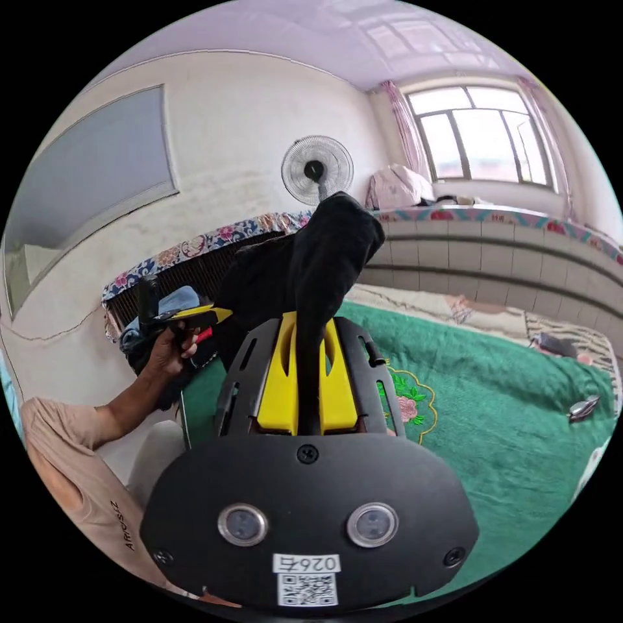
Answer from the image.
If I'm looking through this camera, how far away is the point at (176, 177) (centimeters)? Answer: Maybe 72.7 cm.
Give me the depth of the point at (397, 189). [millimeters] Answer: Maybe 1534 mm.
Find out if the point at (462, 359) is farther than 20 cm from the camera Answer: Yes.
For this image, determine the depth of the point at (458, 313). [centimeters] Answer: 48.6 cm or so.
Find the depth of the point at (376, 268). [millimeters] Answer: It's 1351 mm away.
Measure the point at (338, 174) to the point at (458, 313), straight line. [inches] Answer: 36.1 in or so.
